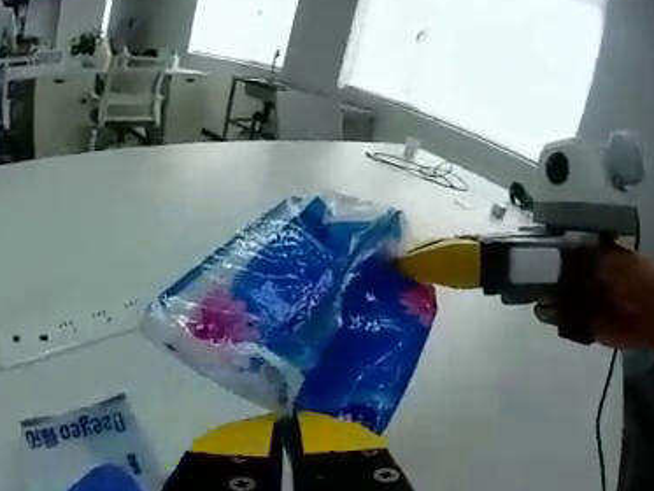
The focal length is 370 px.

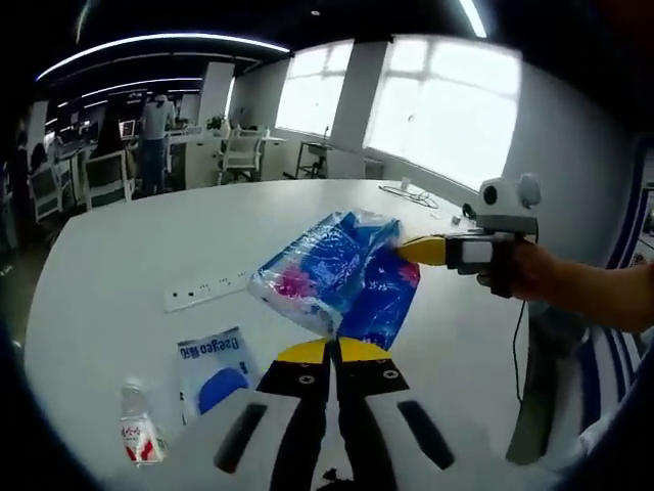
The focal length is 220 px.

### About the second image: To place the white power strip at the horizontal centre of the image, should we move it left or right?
Right.

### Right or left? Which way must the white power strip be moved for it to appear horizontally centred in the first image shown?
Right.

